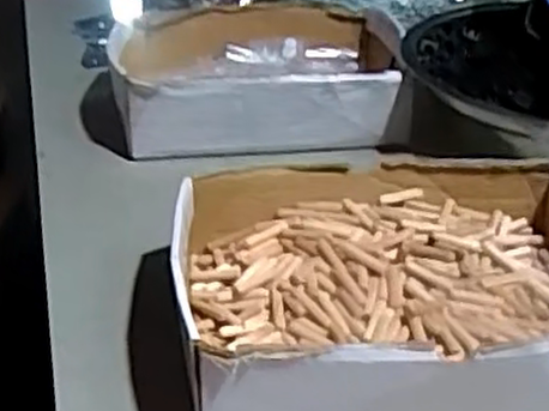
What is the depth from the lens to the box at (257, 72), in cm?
77.5
